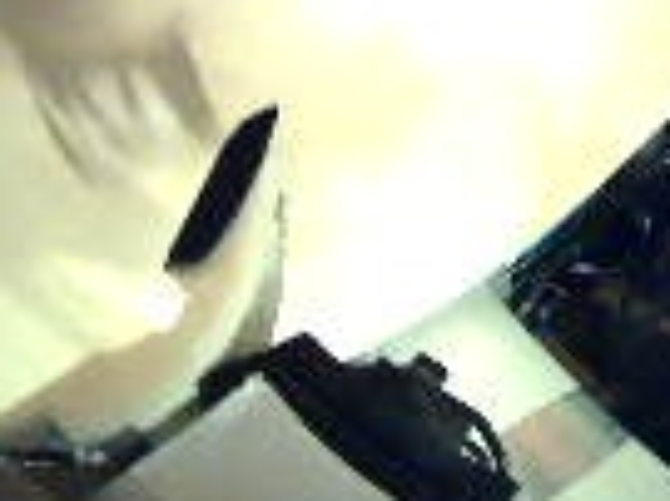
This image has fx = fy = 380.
From the viewpoint of this photo, the spot at pixel [429, 171] is 6.0 in away.
From the viewpoint of this photo, the spot at pixel [285, 314] is 7.3 in away.
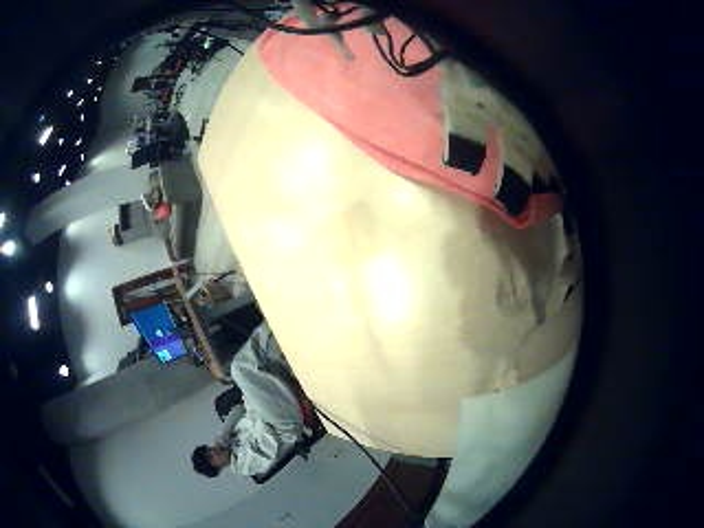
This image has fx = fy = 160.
From the viewpoint of this photo, the spot at pixel [179, 394] is 65.8 in away.
From the viewpoint of this photo, the spot at pixel [269, 260] is 9.7 in away.
